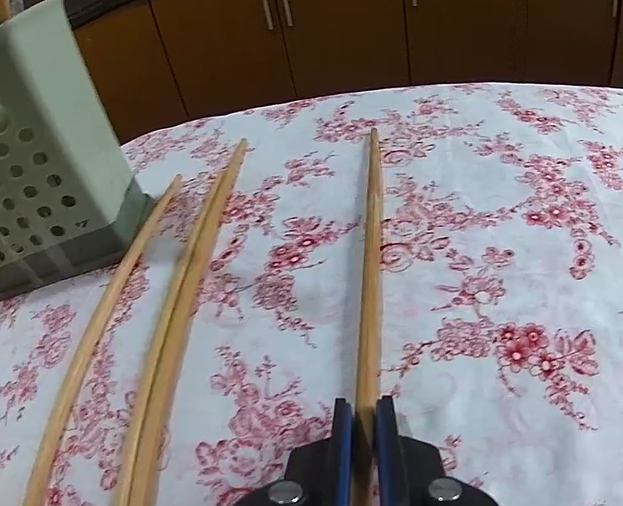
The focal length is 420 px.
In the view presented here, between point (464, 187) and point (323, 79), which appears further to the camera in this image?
point (323, 79)

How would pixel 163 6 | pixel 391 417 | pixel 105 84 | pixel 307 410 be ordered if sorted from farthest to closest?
1. pixel 105 84
2. pixel 163 6
3. pixel 307 410
4. pixel 391 417

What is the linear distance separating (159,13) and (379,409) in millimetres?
1342

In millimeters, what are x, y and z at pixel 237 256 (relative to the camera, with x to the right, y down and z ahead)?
(-34, 1, 191)

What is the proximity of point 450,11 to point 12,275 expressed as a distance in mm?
1306

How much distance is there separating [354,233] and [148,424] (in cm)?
11.8

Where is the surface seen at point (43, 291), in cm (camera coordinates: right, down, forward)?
(-16.2, 1.7, 21.1)

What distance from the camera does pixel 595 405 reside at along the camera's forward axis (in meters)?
0.105

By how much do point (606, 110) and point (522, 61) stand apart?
1.182 metres

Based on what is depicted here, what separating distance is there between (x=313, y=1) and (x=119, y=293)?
118.0 cm

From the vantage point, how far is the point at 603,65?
112.5 centimetres

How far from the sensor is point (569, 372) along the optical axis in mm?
117

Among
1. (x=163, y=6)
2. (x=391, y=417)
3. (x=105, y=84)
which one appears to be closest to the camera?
(x=391, y=417)

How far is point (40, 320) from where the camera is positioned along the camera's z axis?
0.193 meters

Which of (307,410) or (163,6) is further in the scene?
(163,6)

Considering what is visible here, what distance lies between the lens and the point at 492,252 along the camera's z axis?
0.534 feet

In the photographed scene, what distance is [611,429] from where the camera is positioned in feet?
0.320

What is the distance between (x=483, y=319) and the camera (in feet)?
0.460

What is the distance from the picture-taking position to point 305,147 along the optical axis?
0.824 feet

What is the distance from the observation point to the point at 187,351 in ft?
0.517

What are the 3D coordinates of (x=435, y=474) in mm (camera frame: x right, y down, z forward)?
(27, 49, 79)

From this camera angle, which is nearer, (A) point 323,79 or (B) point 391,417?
(B) point 391,417

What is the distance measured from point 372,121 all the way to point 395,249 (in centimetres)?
12.2
